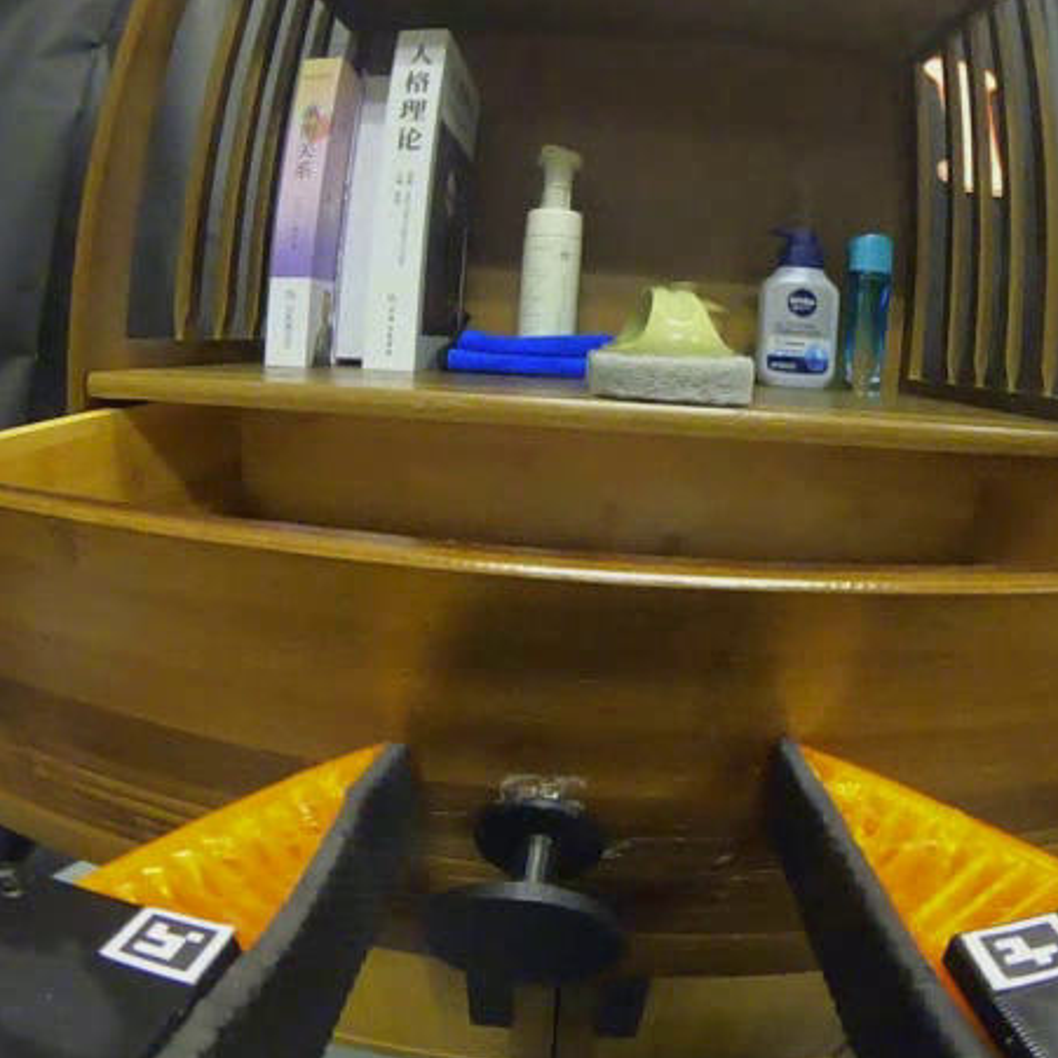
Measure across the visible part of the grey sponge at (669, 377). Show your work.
True size ≈ 7.4 cm
Opposite edges: (586, 373), (753, 382)
Size in pixels = √((753 − 586)² + (382 − 373)²) = 167 px
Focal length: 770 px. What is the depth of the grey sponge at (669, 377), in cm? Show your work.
Distance from the camera = focal length × true size / size in pixels = 770 × 7.4 / 167 = 34.1 cm
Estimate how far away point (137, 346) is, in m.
0.369
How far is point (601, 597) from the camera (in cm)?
13.7
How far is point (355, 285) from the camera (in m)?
0.505
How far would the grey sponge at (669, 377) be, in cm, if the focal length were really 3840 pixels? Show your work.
Distance from the camera = focal length × true size / size in pixels = 3840 × 7.4 / 167 = 170.2 cm
